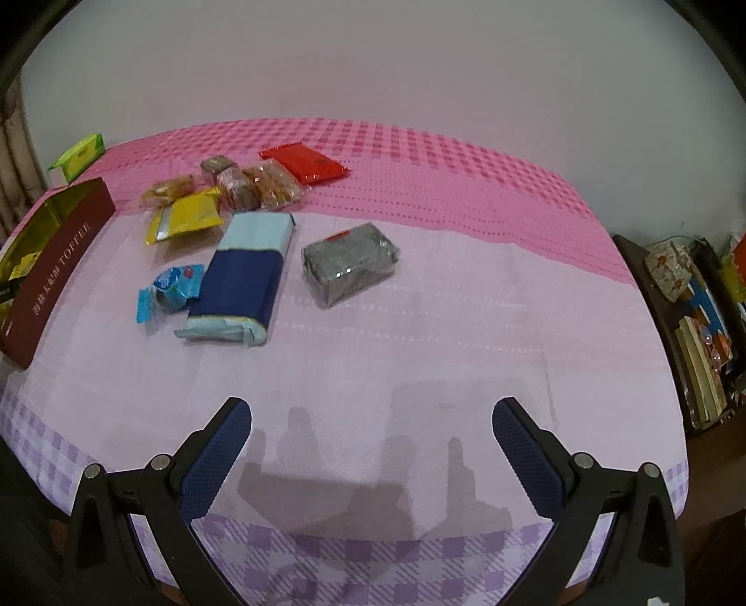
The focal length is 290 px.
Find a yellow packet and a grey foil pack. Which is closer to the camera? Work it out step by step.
Yellow packet: at (192, 213), depth ≈ 20.3 cm
Grey foil pack: at (348, 261), depth ≈ 18.0 cm
Depths: 18.0 < 20.3
Closer: grey foil pack
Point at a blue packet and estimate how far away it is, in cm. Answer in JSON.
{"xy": [175, 287], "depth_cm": 15.9}
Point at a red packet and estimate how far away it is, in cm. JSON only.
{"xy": [309, 167], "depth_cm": 27.5}
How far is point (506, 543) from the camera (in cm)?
11.4
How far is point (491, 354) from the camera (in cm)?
18.5
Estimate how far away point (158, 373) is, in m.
0.147
